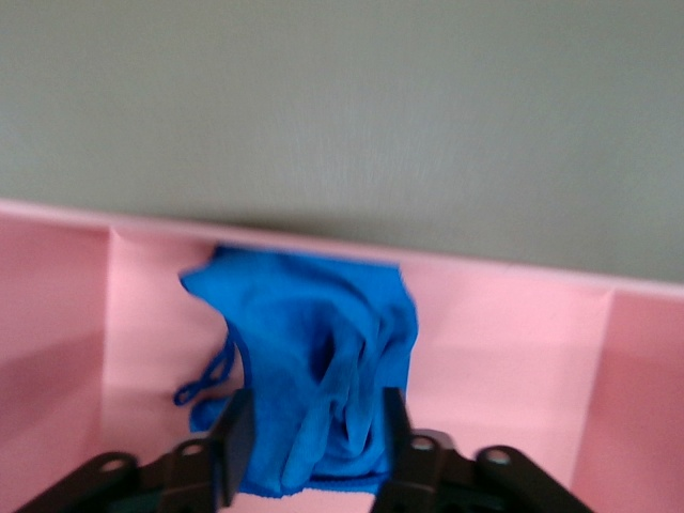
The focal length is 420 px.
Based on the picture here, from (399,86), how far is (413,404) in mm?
194

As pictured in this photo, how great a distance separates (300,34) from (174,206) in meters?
0.120

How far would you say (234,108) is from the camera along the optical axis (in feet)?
0.762

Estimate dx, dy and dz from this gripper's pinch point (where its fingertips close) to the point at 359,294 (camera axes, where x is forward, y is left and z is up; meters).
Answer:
(0.035, -0.018, 0.042)

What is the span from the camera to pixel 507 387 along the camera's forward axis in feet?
0.866

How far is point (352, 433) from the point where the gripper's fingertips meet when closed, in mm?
61

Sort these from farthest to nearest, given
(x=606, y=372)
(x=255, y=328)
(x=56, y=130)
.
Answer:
(x=606, y=372) → (x=56, y=130) → (x=255, y=328)

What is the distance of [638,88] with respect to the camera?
0.788 ft

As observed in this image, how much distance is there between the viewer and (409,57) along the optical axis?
9.15 inches

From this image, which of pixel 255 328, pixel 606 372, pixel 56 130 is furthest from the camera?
pixel 606 372

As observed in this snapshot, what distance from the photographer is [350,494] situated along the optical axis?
0.270 meters

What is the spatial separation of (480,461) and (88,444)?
238 millimetres

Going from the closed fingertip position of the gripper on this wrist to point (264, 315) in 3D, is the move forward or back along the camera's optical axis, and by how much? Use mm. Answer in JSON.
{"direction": "forward", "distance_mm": 40}

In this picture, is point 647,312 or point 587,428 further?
point 587,428

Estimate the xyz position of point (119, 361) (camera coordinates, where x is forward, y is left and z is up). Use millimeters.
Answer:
(249, 137, -63)

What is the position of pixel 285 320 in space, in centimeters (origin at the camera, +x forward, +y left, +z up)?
(20.5, 2.9, -3.1)

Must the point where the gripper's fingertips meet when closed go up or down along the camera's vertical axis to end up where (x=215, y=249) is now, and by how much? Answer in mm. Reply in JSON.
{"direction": "up", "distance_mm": 64}

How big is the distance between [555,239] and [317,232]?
14.4 cm

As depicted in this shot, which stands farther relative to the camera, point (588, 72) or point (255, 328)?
point (588, 72)

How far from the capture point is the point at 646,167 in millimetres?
247

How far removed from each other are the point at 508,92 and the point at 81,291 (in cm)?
26.1

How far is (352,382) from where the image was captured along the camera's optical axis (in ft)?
0.684

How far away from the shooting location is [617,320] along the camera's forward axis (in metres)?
0.248

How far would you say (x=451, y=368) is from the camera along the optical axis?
0.854 feet

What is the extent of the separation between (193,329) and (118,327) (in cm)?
4.5

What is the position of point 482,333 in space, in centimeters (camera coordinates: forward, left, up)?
(25.8, -8.6, -4.7)
